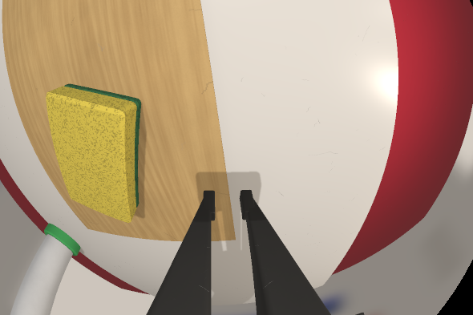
<question>Distance, please: fingertips to the sponge. Tell me briefly.</question>
<answer>The sponge lies roughly 9.1 cm from the fingertips.</answer>
<question>In the direction the fingers point, how far is the point at column 244, row 37 ahead of the jaws? Use a full sentence.</question>
<answer>The along-axis distance from the fingertips to the point at column 244, row 37 works out to 1.8 cm.</answer>
<question>Forward distance along the gripper's pointing direction, fingertips to the point at column 362, row 7? Use a full sentence.</question>
<answer>Ignoring sideways offset, the point at column 362, row 7 is ahead of the fingertips along the gripper's pointing direction by 1.6 cm.</answer>
<question>Measured only along the gripper's pointing direction, how far away from the fingertips is the point at column 129, row 28? Use a full sentence.</question>
<answer>The forward distance from the fingertips along the gripper's pointing direction to the point at column 129, row 28 is 1.8 cm.</answer>
